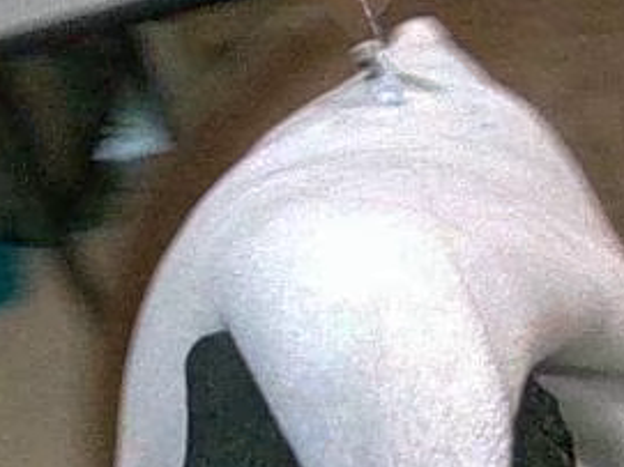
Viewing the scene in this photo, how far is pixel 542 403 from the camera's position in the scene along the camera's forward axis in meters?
0.07

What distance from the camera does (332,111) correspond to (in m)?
0.16

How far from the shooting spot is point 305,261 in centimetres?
7.1

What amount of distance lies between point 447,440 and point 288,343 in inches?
0.54

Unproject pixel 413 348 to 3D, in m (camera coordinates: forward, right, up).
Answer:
(0.064, 0.007, -0.008)

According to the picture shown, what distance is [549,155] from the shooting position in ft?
0.55

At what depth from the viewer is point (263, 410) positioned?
67mm

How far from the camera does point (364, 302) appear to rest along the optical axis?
66 millimetres

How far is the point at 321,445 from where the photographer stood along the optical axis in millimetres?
62

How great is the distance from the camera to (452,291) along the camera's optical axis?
6.8 cm

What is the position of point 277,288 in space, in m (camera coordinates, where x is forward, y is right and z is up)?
(0.071, -0.003, -0.004)

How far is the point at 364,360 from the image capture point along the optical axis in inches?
2.50

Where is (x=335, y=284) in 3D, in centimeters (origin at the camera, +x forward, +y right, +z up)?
(6.8, 0.2, -0.4)
